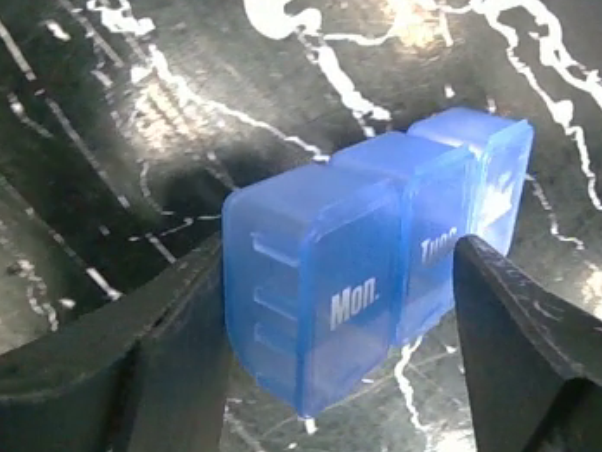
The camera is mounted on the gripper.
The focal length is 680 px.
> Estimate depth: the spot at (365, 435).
189 mm
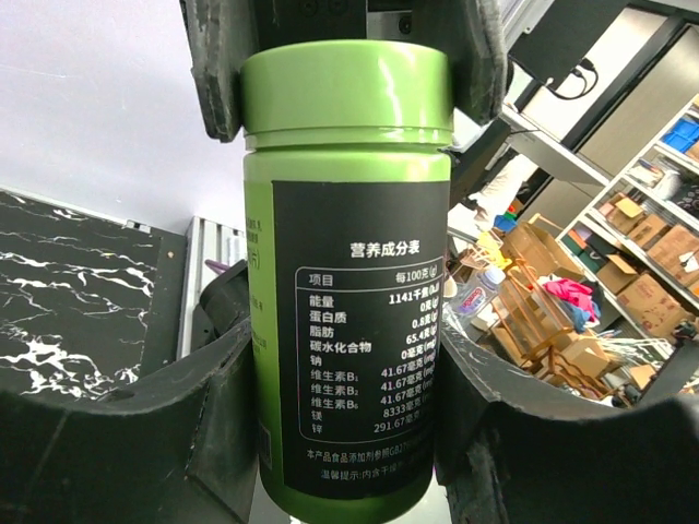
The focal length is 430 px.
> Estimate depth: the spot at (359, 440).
94 mm
